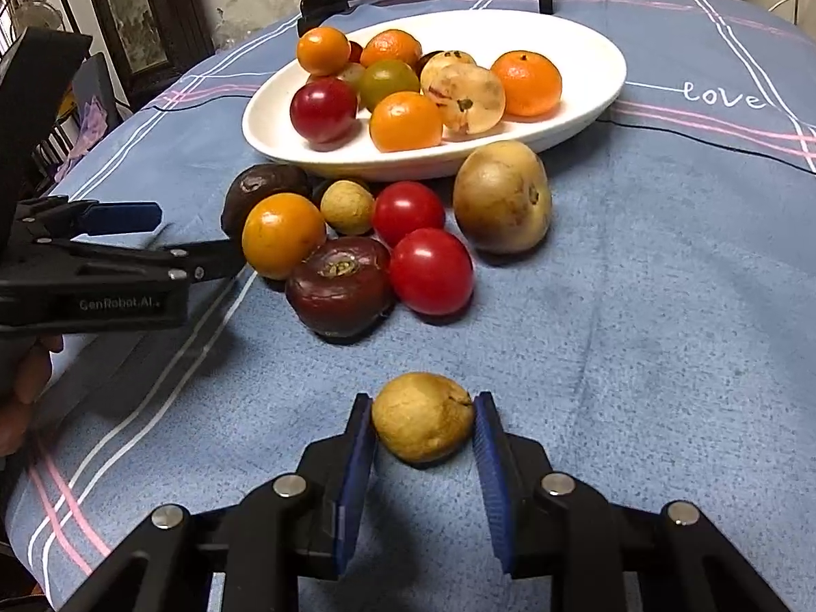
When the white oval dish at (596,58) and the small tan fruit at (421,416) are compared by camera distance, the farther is the white oval dish.
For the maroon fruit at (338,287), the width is 4.2 cm.
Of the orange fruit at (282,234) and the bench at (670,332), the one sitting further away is the orange fruit.
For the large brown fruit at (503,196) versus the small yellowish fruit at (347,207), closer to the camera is the large brown fruit.
